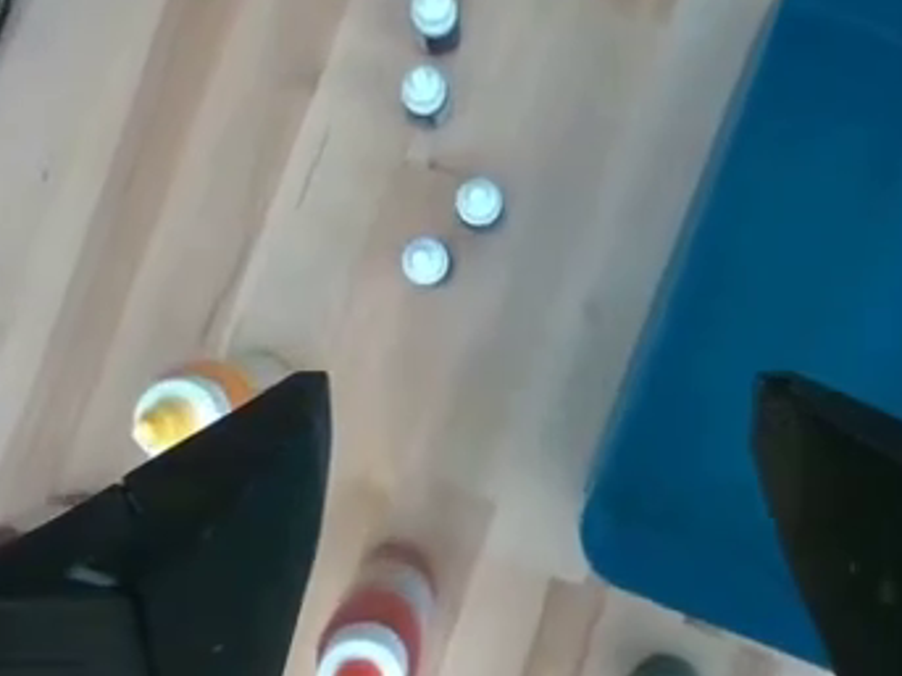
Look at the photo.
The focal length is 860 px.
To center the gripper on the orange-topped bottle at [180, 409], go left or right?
Pretty sure it's left.
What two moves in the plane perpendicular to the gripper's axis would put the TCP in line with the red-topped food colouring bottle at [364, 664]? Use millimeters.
Aligning the claw with the red-topped food colouring bottle at [364, 664] in gripper coordinates takes 45 millimeters left and 143 millimeters down.
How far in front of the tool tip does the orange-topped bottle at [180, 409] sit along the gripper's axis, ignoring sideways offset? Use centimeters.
The orange-topped bottle at [180, 409]: 14 centimeters.
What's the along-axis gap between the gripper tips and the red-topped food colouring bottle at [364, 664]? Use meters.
Looks like 0.10 meters.
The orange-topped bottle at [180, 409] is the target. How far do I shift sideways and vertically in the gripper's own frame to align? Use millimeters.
To line the gripper up with the orange-topped bottle at [180, 409] in its own frame, it should move 103 millimeters left and 76 millimeters down.
